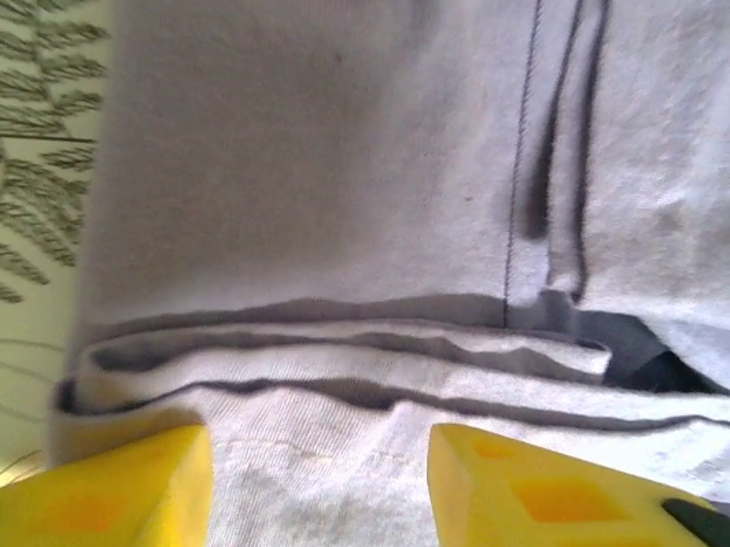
The forward offset of the purple t-shirt at [320, 198] from the gripper's fingertips along the gripper's pointing direction is 15 mm.
The up/down move of the end effector in its own frame that lines it up with the purple t-shirt at [320, 198] is 41 mm up.
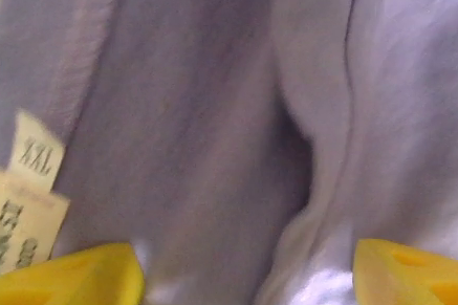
The up/down move of the end effector in its own frame that lines it up with the cream size label at [38, 153] is 29 mm up.
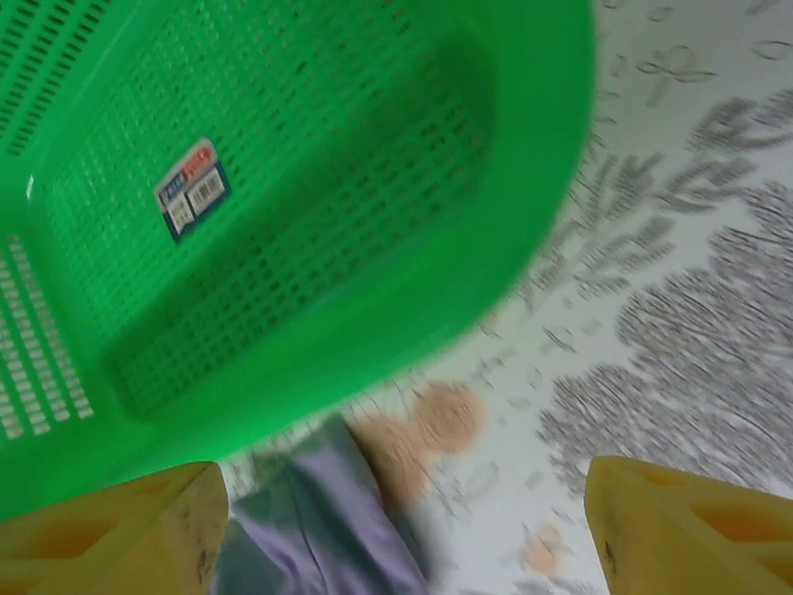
The up/down move of the end effector in its own frame that lines it up with the basket at [310, 186] is 24 mm up.
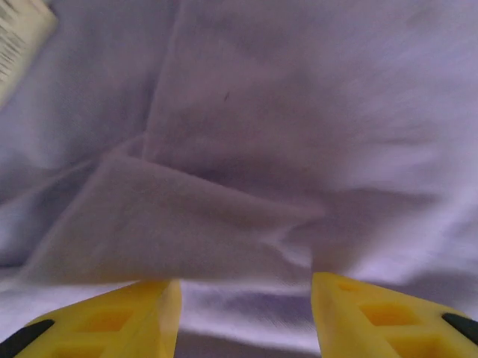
The up/down move of the end effector in its own frame that lines it up with the white label at [19, 36] is 73 mm up.
